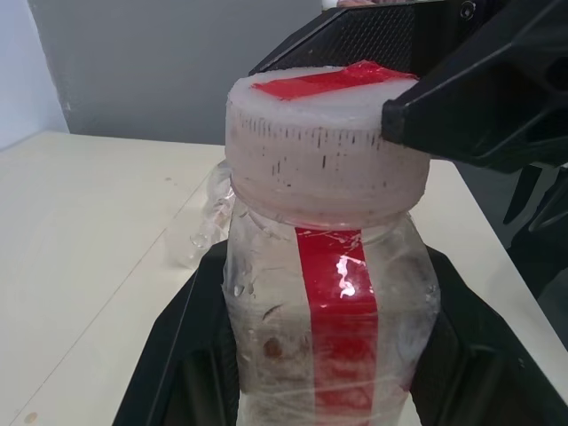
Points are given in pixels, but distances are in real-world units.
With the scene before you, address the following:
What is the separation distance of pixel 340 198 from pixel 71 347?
0.987 feet

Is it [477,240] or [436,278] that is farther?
[477,240]

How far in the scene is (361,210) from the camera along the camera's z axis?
59mm

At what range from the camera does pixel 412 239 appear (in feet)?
0.217

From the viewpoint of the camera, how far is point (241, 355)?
6.5 cm

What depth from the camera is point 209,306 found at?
63mm

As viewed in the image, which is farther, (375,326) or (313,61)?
(313,61)

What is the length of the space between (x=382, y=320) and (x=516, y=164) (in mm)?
36

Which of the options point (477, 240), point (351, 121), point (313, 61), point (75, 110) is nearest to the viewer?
point (351, 121)

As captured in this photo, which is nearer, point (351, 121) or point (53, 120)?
point (351, 121)

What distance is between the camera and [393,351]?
6.2 centimetres

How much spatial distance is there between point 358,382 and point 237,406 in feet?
0.081

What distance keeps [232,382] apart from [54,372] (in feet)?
0.868

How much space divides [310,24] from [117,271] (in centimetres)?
33.0

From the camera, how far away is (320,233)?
61 mm

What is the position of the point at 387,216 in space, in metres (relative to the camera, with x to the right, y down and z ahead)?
(0.018, 0.000, 0.061)

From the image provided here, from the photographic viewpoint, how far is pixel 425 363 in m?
0.065

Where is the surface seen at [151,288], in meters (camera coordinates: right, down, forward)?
(-0.127, 0.070, 0.331)

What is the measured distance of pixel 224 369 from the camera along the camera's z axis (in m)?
0.061

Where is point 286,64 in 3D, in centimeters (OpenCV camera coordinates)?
(0.0, -3.7, 8.4)

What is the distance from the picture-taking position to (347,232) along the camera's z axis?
0.201 feet

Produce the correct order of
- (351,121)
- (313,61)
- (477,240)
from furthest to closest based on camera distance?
(477,240) > (313,61) > (351,121)

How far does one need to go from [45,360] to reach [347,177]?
306 mm
